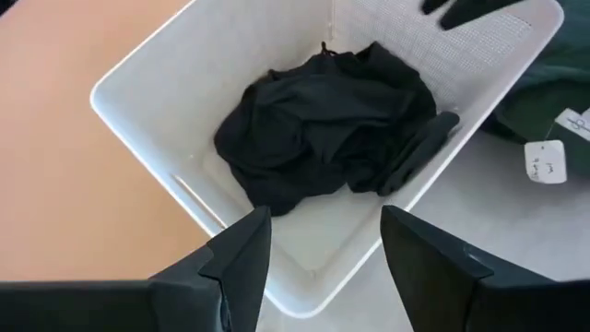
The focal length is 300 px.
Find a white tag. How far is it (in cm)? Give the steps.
Location: (544, 152)
Edge pixels: (543, 141), (547, 182)
Apparent span = sqrt((547 - 543)^2 + (182 - 141)^2) = 41 px
Actual span ≈ 5.0 cm
Depth = focal length * actual span / apparent span = 300 * 5.0 / 41 = 36.6 cm
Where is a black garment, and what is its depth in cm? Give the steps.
Location: (333, 124)
Edge pixels: (245, 189), (418, 73)
Apparent span = sqrt((418 - 245)^2 + (189 - 73)^2) = 208 px
Actual span ≈ 29.4 cm
Depth = focal length * actual span / apparent span = 300 * 29.4 / 208 = 42.4 cm
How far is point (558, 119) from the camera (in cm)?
34.0
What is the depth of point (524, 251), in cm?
41.6
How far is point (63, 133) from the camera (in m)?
0.569
